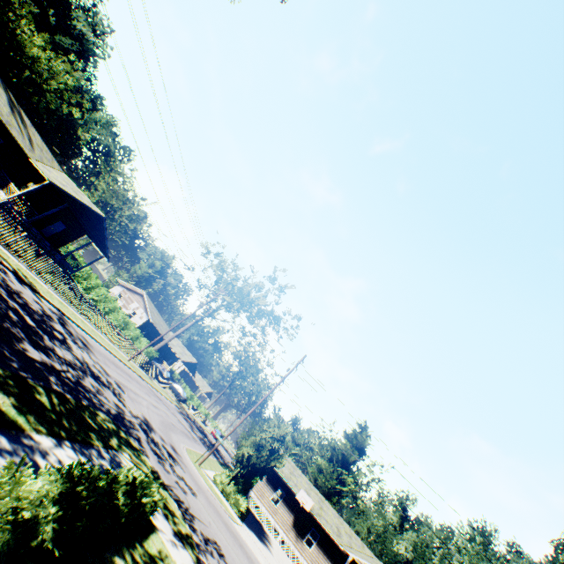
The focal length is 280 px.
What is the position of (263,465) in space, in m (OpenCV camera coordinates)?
(-1.50, 14.51, 22.27)

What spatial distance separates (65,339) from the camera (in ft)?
45.2

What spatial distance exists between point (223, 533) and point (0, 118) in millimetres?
33993

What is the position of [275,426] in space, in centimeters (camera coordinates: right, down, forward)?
(-55, 1205, 2344)

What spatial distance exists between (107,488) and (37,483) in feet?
4.85

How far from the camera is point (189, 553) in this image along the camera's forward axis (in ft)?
28.5

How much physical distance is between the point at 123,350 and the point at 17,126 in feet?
74.6

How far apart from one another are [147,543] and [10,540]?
5068 mm

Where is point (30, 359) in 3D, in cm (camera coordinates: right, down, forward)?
(-790, 242, 885)

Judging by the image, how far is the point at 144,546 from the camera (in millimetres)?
7008

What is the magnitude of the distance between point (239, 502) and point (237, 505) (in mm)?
271

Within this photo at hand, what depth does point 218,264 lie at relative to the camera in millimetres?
43281

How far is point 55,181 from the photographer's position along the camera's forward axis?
2583 cm

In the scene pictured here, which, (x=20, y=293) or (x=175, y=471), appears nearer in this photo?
(x=20, y=293)

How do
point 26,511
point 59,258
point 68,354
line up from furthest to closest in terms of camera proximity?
point 59,258, point 68,354, point 26,511

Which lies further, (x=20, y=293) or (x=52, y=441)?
(x=20, y=293)

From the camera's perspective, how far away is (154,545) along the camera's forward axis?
24.4ft

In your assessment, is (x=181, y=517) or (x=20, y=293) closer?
(x=181, y=517)

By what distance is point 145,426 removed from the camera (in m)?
15.6

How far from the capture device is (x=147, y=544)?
23.6 ft

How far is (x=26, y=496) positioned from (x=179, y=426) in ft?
88.5

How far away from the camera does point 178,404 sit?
40875mm

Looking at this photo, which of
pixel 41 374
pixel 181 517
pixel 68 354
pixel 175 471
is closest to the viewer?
pixel 41 374
